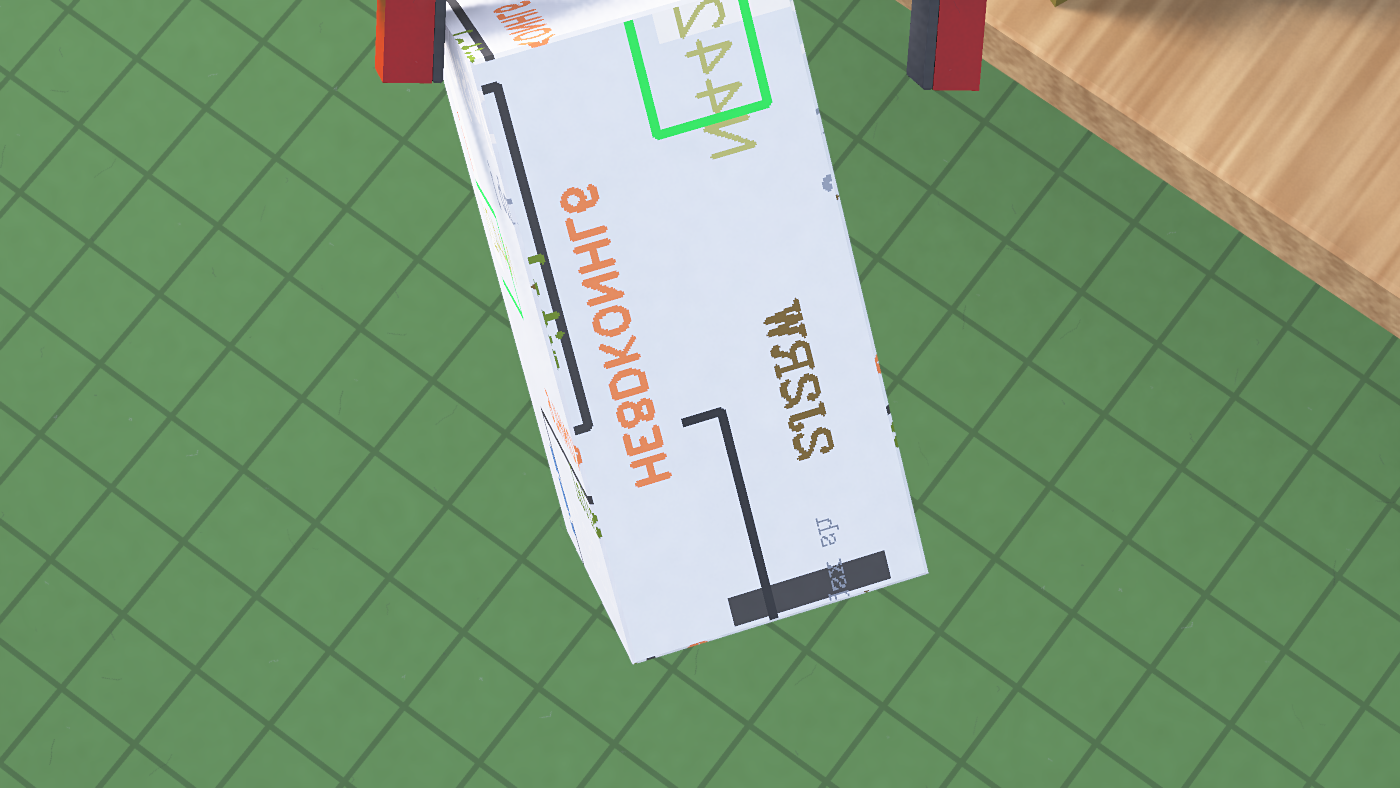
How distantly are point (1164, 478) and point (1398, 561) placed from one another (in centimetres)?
12.5

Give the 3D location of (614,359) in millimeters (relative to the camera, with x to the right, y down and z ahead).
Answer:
(-16, -7, 694)

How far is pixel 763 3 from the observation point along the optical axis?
679mm

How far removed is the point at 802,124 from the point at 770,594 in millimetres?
95

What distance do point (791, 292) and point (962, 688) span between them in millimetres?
1135

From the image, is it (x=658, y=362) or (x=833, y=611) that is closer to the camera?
(x=658, y=362)

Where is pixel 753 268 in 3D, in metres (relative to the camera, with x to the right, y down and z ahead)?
(0.010, -0.024, 0.694)

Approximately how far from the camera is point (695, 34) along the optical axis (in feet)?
2.22

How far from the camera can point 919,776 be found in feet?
5.91

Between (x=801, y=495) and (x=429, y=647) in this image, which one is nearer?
(x=801, y=495)

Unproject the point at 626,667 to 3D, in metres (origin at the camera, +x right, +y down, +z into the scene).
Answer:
(-0.037, 0.137, 1.821)

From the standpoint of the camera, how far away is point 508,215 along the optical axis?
0.69 metres

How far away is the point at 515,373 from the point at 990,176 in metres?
0.27

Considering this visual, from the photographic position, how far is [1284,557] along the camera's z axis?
1.83 m

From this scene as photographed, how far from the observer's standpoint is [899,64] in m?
1.93

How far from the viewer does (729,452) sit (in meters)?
0.70

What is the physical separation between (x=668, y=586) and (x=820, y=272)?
69 mm

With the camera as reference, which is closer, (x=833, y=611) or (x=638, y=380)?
(x=638, y=380)

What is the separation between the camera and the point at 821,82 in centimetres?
192.3

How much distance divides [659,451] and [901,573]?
5.7 centimetres

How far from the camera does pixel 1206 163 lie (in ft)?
3.50
